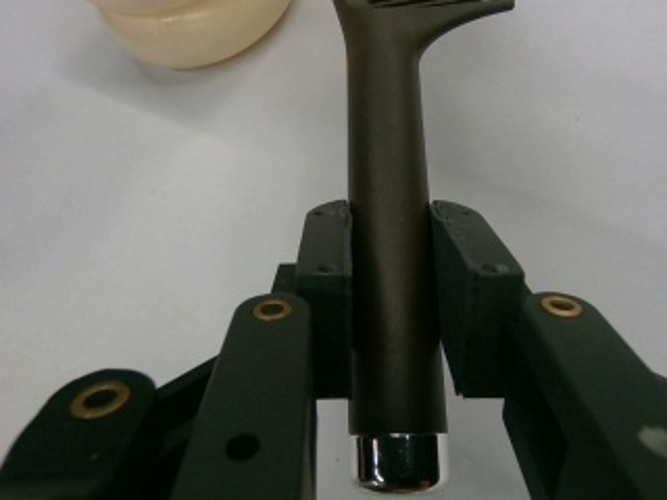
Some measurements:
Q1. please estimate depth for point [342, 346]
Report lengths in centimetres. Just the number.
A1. 7.3

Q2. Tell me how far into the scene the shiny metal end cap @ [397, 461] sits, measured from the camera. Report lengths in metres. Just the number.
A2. 0.074

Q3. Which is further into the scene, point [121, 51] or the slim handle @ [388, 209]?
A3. point [121, 51]

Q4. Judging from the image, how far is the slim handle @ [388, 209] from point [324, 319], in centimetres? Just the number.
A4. 2.8

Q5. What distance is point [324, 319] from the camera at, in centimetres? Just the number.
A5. 7.3

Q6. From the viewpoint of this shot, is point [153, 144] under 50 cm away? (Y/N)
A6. Y

